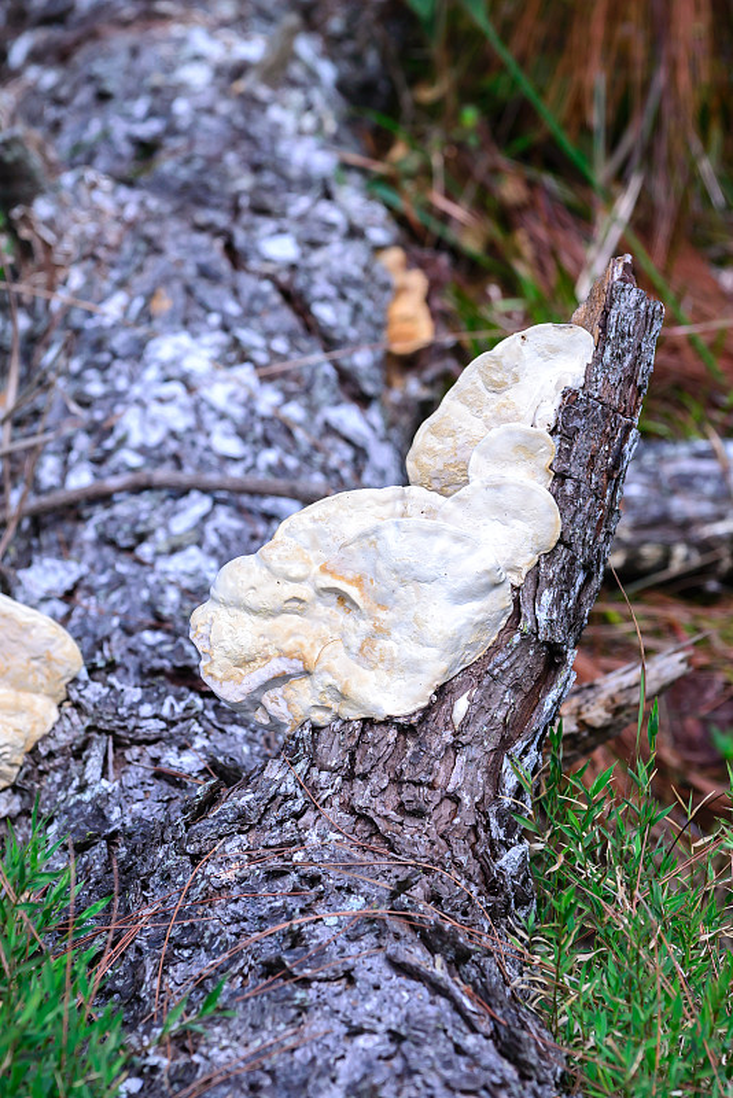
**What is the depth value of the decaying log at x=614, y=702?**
64 centimeters

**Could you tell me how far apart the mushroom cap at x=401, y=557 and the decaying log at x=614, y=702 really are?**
18 centimeters

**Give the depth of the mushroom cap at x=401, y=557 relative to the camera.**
52 centimeters

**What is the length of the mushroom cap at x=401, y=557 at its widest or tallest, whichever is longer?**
21 centimeters

